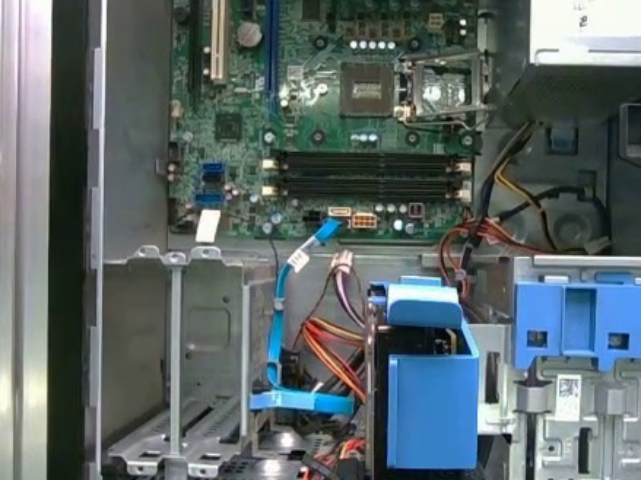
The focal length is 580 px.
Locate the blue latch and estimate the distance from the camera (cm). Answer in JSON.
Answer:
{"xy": [592, 323], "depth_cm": 29.1}

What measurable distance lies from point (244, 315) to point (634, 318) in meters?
0.21

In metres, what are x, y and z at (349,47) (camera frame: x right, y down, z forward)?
(0.024, -0.151, 0.460)

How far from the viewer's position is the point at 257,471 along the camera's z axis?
1.076 feet

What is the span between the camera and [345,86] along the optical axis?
0.46m

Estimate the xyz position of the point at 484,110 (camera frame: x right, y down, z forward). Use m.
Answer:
(0.123, -0.097, 0.428)

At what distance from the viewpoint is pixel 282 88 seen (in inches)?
18.37

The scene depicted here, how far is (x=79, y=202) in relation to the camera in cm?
32.1

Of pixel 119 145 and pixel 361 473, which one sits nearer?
pixel 361 473

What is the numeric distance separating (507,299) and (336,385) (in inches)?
5.69

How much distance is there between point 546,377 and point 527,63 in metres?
0.17

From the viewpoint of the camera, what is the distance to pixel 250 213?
46.7cm

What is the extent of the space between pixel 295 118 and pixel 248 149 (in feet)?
0.14

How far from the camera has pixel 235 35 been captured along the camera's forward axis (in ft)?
1.53

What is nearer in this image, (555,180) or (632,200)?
(632,200)

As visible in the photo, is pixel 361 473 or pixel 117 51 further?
pixel 117 51

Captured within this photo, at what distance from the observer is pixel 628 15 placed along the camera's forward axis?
0.30 meters

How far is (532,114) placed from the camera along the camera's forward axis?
40.6 cm
